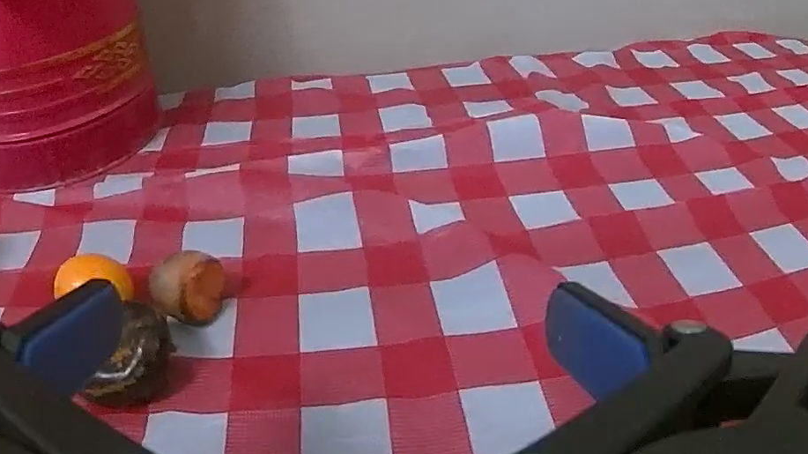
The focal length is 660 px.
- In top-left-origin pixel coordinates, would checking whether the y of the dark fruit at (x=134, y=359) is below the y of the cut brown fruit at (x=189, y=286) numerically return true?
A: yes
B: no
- B
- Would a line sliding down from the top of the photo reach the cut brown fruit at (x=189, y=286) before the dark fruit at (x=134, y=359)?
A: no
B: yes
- B
